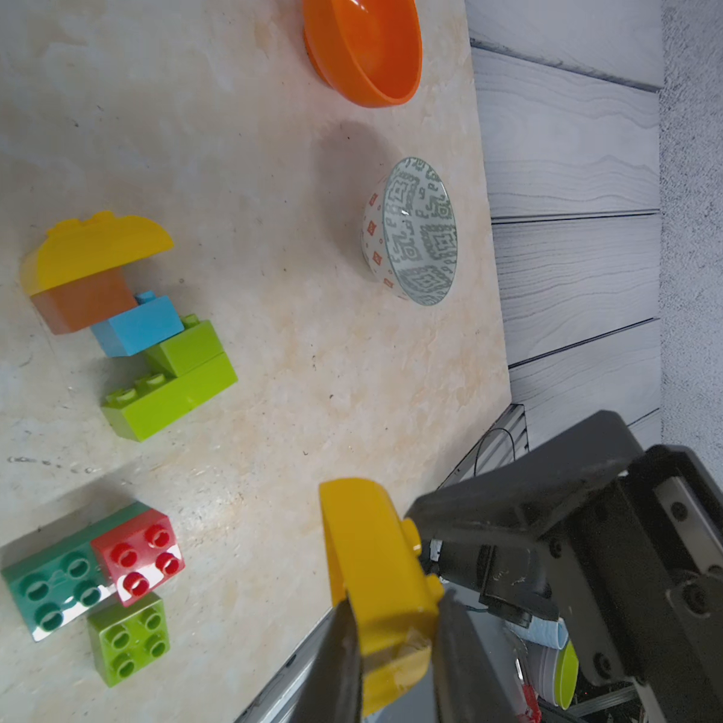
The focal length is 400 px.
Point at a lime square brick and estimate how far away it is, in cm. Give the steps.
Pixel: (131, 640)
Endpoints: (120, 605), (141, 669)
Span in pixels = sqrt((141 - 120)^2 + (669 - 605)^2) = 67 px
True span: about 3.4 cm
Distance = focal length * true span / span in pixels = 400 * 3.4 / 67 = 20.3 cm
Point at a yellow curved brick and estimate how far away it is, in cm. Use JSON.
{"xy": [378, 564], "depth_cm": 8.3}
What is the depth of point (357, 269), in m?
0.37
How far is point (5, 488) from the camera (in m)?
0.19
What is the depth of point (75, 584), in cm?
19.6
